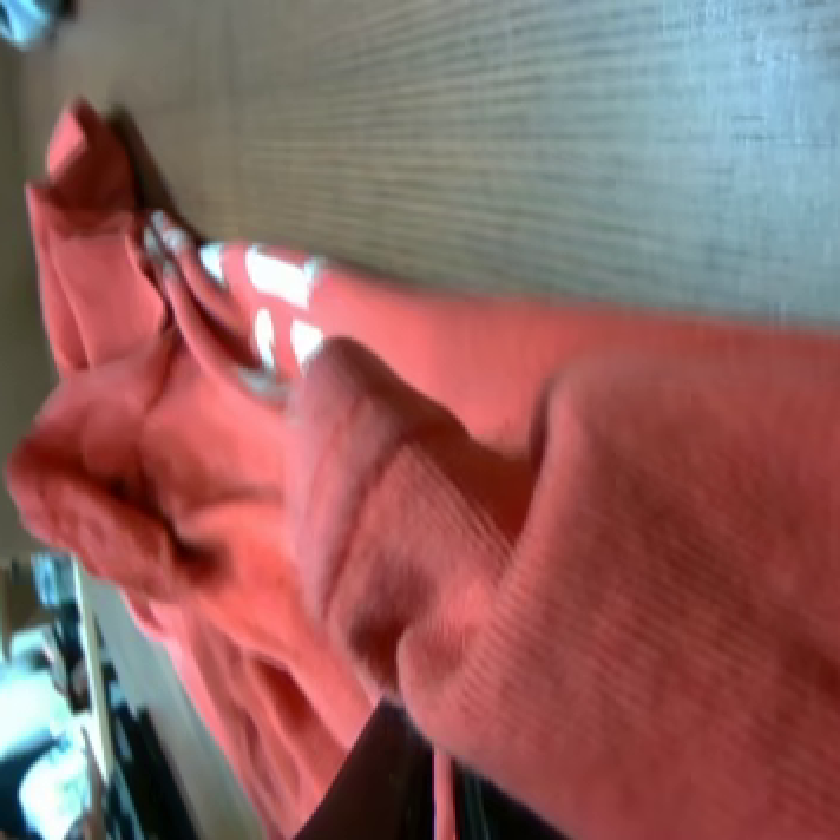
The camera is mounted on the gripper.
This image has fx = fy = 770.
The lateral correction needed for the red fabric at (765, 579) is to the right.
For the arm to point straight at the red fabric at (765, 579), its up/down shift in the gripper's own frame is 3.1 cm up.
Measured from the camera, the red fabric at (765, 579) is 6.7 cm away.
